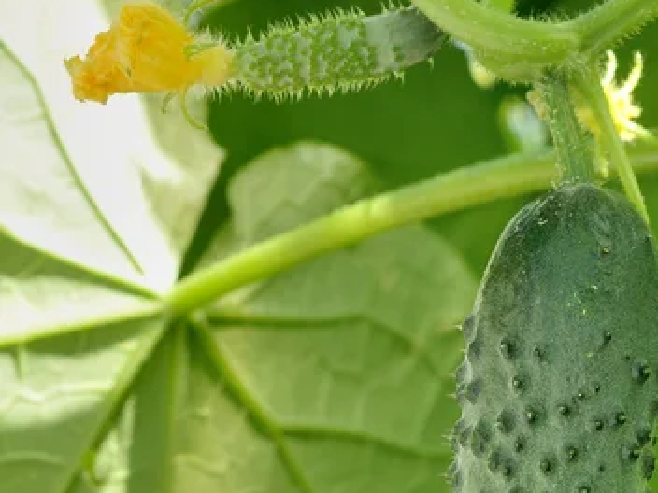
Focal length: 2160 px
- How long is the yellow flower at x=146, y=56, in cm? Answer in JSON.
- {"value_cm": 2.6}
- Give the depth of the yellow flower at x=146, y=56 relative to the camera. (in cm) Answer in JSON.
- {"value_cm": 33.7}
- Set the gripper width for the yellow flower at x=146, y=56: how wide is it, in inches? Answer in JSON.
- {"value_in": 0.5}
